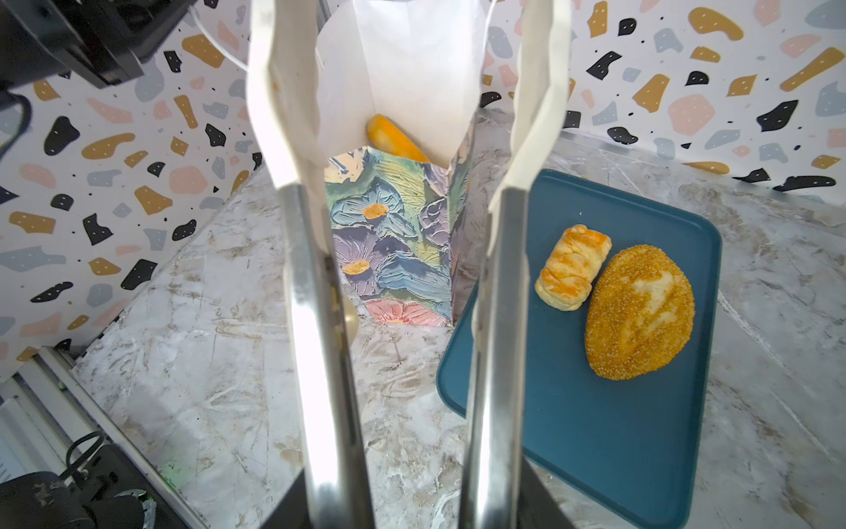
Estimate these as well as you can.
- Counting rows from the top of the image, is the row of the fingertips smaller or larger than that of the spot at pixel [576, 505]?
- smaller
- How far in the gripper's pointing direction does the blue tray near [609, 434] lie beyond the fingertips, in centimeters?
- roughly 14.7 centimeters
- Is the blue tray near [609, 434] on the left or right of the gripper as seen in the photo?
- right
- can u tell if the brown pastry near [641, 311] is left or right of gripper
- right
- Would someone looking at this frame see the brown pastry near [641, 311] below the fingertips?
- no
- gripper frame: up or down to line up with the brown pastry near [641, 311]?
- down
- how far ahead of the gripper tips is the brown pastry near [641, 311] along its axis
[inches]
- roughly 7.9 inches
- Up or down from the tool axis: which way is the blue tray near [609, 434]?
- down
